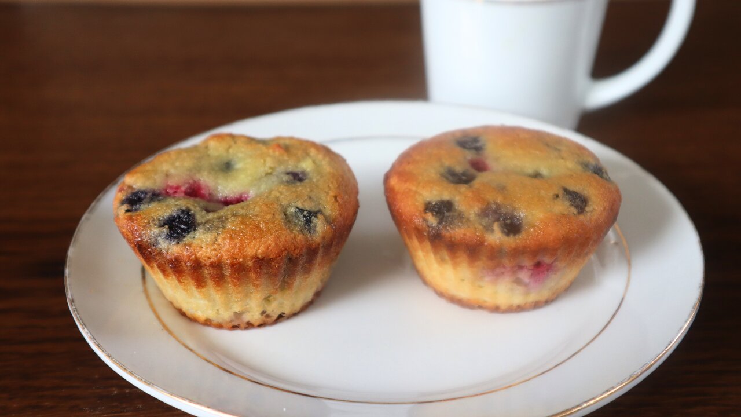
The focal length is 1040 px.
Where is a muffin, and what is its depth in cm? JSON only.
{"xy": [238, 226], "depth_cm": 30.0}
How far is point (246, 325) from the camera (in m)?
0.315
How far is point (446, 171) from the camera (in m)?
0.323
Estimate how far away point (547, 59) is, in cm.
38.8
